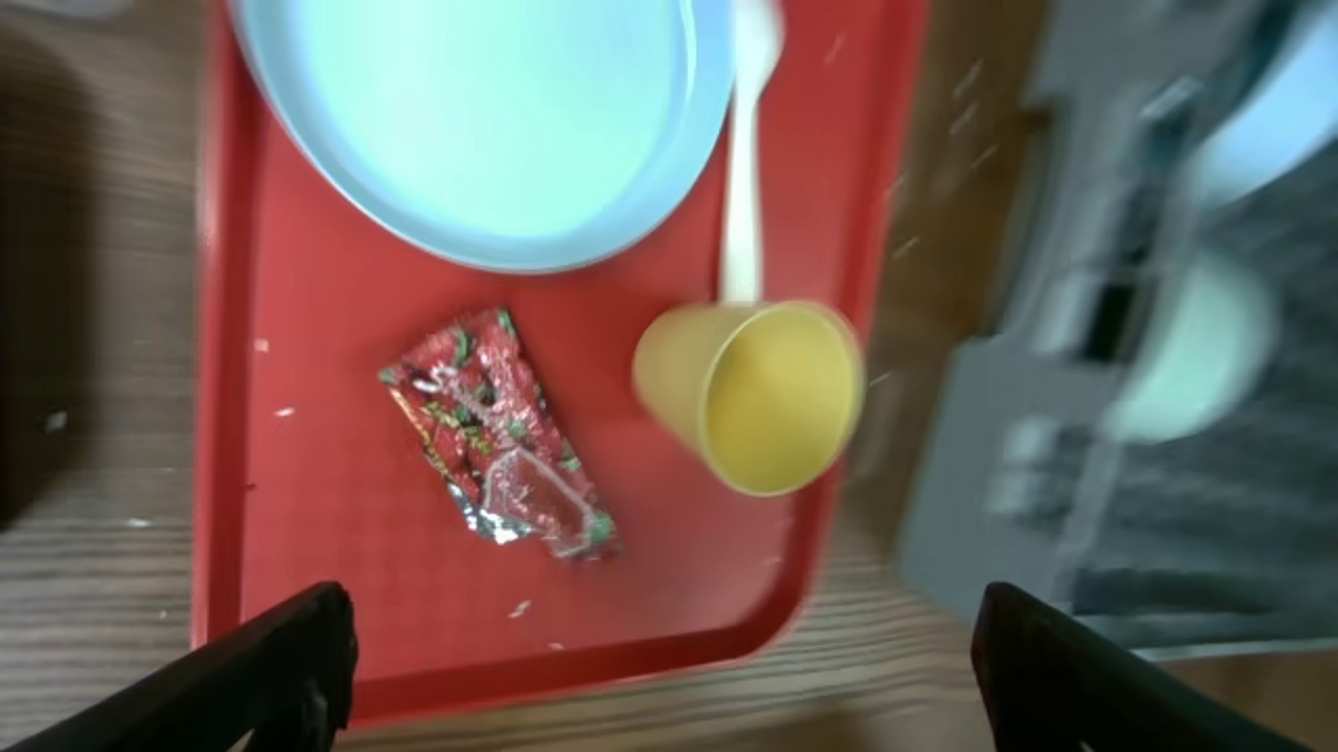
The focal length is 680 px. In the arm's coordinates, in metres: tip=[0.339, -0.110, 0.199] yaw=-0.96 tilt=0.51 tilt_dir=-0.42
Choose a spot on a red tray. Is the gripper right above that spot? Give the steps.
Red tray: pixel (323, 504)
Spot straight below the gripper: (448, 363)
Gap right in the image ~ -0.052 m
Gap up in the image ~ -0.055 m
Image right, in the arm's axes = (cos(yaw), sin(yaw)) = (cos(-0.96), sin(-0.96)) = (0.574, -0.819)
Image up, in the arm's axes = (-sin(yaw), cos(yaw)) = (0.819, 0.574)
Move = gap right * image right + gap up * image up = -0.052 * (0.574, -0.819) + (-0.055) * (0.819, 0.574) = (-0.075, 0.011) m
Target = tip + move = (0.339, -0.110) + (-0.075, 0.011) = (0.264, -0.099) m
Length of the move = sqrt((-0.075)**2 + 0.011**2) = 0.076 m
Lined up (within 0.02 m)? 0.076 >= 0.02, so no
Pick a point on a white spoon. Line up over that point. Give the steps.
White spoon: pixel (759, 32)
Spot straight below the gripper: (448, 363)
Gap right in the image ~ 0.144 m
Gap up in the image ~ 0.147 m
Image right, in the arm's axes = (cos(yaw), sin(yaw)) = (cos(-0.96), sin(-0.96)) = (0.574, -0.819)
Image up, in the arm's axes = (-sin(yaw), cos(yaw)) = (0.819, 0.574)
Move = gap right * image right + gap up * image up = 0.144 * (0.574, -0.819) + 0.147 * (0.819, 0.574) = (0.203, -0.034) m
Target = tip + move = (0.339, -0.110) + (0.203, -0.034) = (0.542, -0.144) m
Length of the move = sqrt(0.203**2 + (-0.034)**2) = 0.206 m
Lined up already (within 0.02 m)? 0.206 >= 0.02, so no
